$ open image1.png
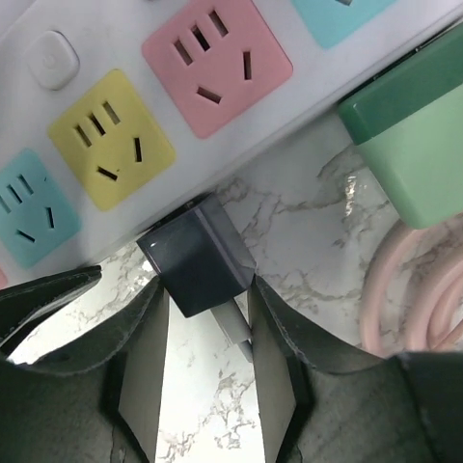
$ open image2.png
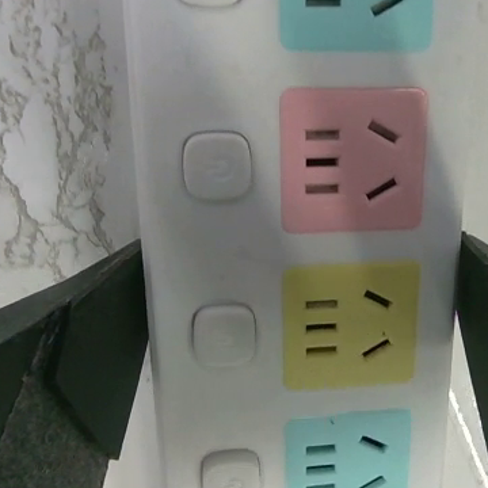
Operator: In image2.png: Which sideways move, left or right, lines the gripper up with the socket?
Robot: Right.
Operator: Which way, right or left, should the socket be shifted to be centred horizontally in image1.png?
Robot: Right.
